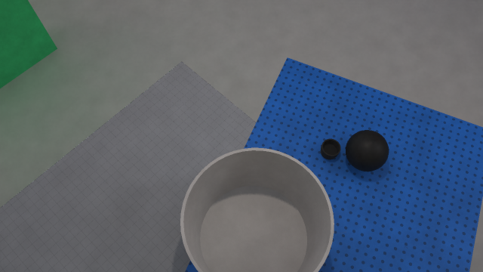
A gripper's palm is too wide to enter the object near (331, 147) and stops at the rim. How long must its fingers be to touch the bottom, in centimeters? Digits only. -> 1.5
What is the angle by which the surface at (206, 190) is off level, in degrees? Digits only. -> 83
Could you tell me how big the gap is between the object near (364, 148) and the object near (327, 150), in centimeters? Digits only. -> 0.8
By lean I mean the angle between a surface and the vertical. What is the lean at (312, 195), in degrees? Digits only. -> 6
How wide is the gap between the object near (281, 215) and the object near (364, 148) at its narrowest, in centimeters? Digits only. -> 10.0
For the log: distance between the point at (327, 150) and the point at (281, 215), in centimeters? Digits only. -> 13.9
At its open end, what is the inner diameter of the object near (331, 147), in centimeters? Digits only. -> 2.7
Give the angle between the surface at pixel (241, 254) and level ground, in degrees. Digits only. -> 0
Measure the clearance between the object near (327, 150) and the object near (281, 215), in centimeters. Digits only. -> 8.8
